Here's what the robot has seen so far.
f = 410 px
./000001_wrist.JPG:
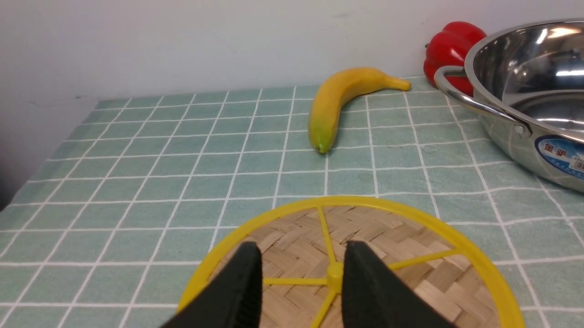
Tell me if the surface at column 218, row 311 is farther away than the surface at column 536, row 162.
no
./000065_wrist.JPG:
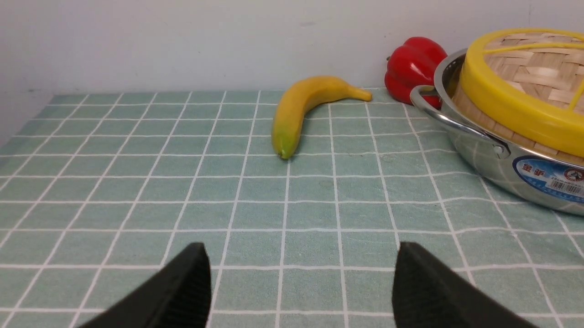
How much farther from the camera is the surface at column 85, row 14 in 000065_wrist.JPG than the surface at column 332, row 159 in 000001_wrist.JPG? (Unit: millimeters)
69 millimeters
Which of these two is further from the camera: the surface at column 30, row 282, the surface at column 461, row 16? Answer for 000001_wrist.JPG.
the surface at column 461, row 16
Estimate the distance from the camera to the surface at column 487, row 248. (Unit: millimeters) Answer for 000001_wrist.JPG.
~298 millimeters
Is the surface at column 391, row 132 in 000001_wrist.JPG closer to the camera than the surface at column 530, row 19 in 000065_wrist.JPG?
yes
